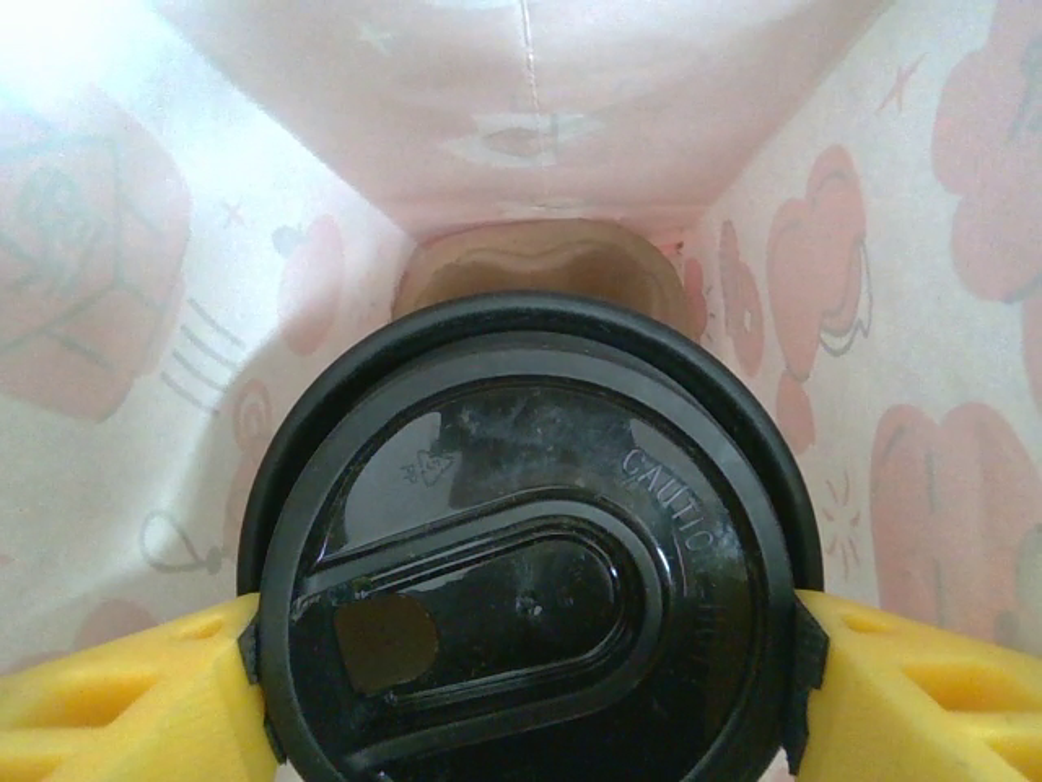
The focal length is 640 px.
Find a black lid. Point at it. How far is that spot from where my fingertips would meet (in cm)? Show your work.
Where the fingertips would meet: at (532, 628), depth ~ 9.4 cm
Black lid: at (526, 566), depth ~ 8.1 cm
Ahead = object depth - fingertip depth = 8.1 - 9.4 = -1.3 cm
Right of the fingertips ~ -0.1 cm
Down from the fingertips ~ -1.3 cm
Distance = sqrt(ahead**2 + right**2 + down**2) = sqrt((-1.3)**2 + (-0.1)**2 + (-1.3)**2) = 1.8 cm
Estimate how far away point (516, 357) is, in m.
0.080
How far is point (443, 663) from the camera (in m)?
0.080
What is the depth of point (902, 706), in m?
0.061
